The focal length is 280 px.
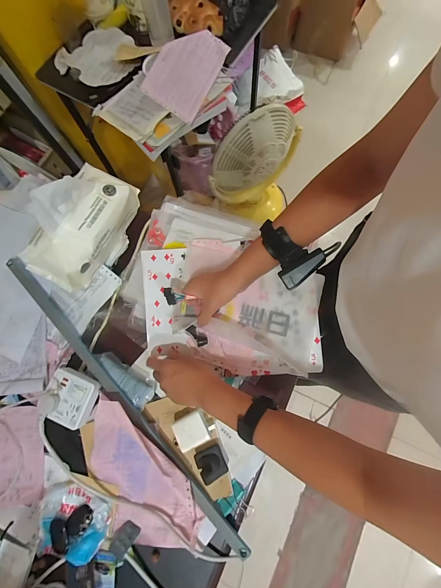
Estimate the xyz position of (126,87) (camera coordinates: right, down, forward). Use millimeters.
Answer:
(-241, -529, 702)

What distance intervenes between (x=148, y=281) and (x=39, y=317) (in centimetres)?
25.2

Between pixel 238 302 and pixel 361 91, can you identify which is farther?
pixel 361 91

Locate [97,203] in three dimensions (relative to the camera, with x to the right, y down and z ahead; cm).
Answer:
(-22.2, -16.5, 49.9)

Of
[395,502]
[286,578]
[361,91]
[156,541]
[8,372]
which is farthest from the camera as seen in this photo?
[361,91]

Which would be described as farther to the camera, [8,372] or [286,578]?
[286,578]

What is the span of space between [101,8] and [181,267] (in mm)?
867

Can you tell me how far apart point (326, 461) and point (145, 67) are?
882 mm

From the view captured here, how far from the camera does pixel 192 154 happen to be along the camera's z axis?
3.992 ft

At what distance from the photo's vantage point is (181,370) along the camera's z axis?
436 mm

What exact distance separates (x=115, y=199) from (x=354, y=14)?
1.971 meters

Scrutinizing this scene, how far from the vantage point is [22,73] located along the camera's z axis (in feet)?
2.459

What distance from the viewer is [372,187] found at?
1.056ft

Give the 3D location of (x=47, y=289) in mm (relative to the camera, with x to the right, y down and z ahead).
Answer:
(-364, -10, 578)

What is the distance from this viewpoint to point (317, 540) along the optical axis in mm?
1063

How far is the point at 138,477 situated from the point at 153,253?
1.341 ft

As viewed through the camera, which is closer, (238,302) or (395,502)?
(395,502)

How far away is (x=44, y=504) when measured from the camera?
49.6 centimetres

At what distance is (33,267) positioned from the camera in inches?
20.26

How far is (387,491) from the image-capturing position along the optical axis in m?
0.266

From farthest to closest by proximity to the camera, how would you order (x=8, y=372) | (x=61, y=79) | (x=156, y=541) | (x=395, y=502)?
1. (x=61, y=79)
2. (x=8, y=372)
3. (x=156, y=541)
4. (x=395, y=502)

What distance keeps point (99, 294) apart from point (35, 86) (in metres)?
0.706

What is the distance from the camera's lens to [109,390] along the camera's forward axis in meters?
0.516
